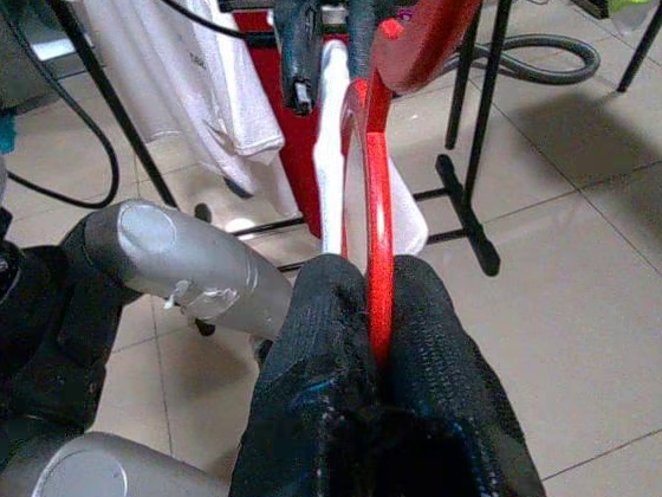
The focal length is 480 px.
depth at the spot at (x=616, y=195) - 1.177 m
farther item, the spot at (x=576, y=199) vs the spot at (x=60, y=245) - the spot at (x=576, y=199)
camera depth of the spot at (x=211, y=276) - 0.488 m
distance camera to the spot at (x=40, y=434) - 0.347 m
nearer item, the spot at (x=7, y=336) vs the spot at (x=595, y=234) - the spot at (x=7, y=336)
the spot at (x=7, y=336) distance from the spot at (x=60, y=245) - 0.124 m
